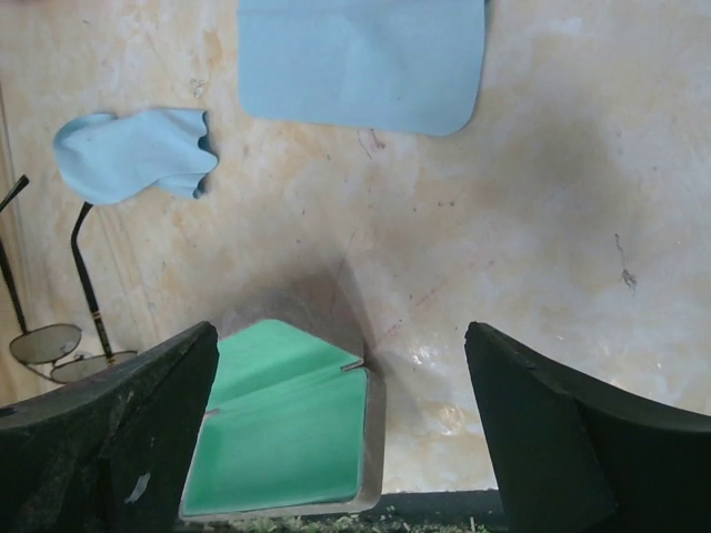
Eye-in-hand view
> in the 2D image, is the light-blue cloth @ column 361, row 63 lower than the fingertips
No.
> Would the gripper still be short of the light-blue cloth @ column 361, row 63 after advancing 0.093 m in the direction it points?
yes
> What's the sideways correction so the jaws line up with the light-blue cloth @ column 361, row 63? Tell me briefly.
About 0.007 m to the right, I think.
